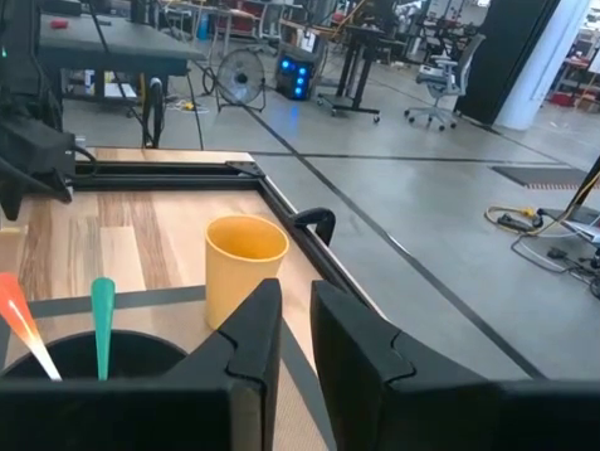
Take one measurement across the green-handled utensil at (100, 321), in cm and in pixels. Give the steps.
Physical span ≈ 6.2 cm
Edge pixels: (97, 364), (104, 277)
Span in the image = √((104 - 97)² + (364 - 277)²) = 87 px
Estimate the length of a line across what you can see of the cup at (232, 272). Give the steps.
Physical span ≈ 6.9 cm
Edge pixels: (205, 272), (277, 272)
Span in the image = 277 - 205 = 72 px
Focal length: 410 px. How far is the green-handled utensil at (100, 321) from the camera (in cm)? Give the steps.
Depth = focal length · physical span / span in the image = 410 · 6.2 / 87 = 29.2 cm
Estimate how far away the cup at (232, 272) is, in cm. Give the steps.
Depth = focal length · physical span / span in the image = 410 · 6.9 / 72 = 39.3 cm
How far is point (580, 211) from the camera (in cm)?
288.0
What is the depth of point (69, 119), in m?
3.16
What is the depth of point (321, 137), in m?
3.92
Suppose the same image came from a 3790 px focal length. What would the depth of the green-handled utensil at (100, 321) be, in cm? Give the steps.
Depth = focal length · physical span / span in the image = 3790 · 6.2 / 87 = 270.1 cm
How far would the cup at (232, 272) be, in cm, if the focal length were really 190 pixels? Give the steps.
Depth = focal length · physical span / span in the image = 190 · 6.9 / 72 = 18.2 cm
